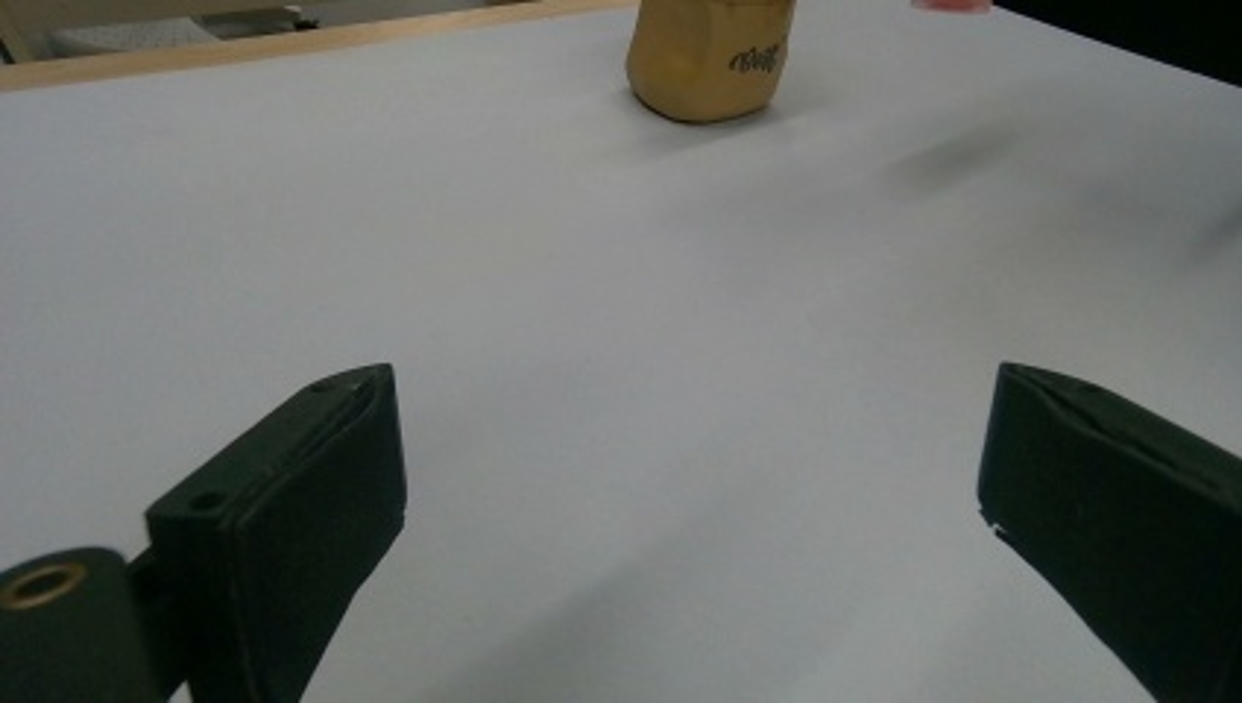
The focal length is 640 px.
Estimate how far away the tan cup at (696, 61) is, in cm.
33.0
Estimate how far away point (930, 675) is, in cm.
14.0
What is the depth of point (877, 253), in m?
0.261
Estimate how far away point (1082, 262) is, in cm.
27.1
